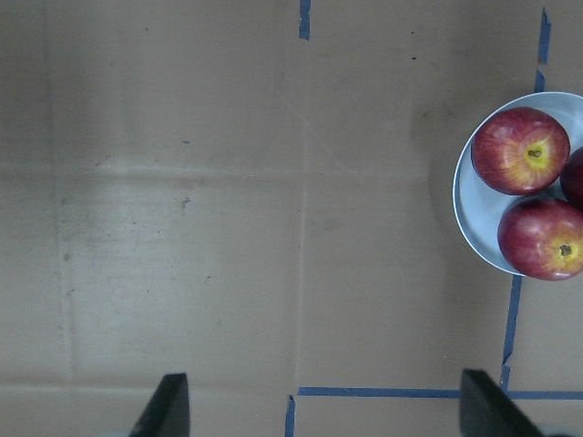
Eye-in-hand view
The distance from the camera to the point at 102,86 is 17.1 inches.
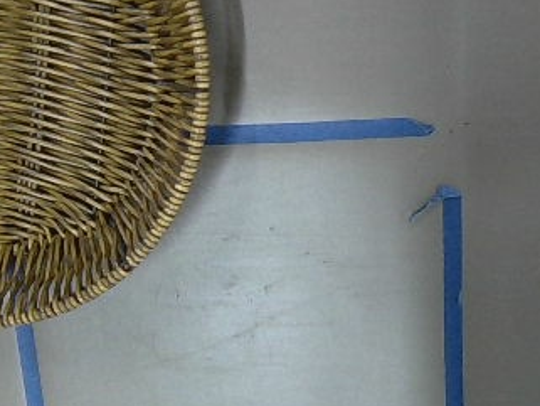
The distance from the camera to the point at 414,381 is 16.7 inches.
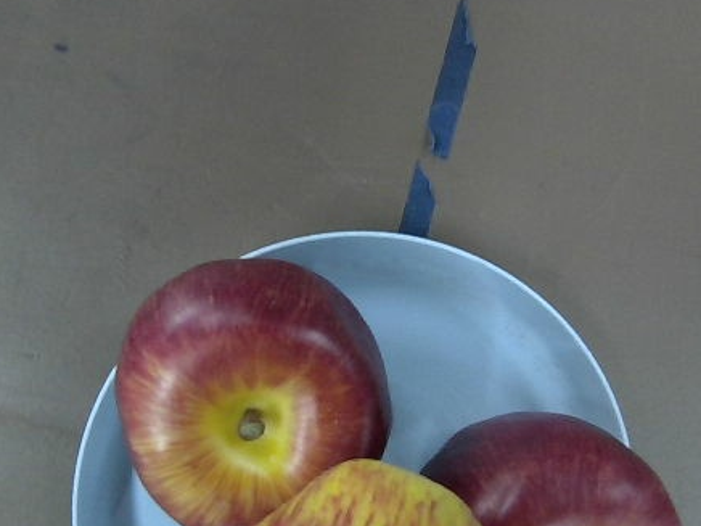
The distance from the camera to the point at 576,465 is 7.7 inches.
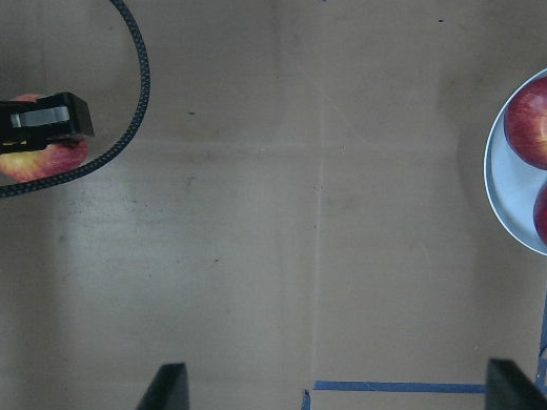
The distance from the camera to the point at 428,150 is 17.6 inches.
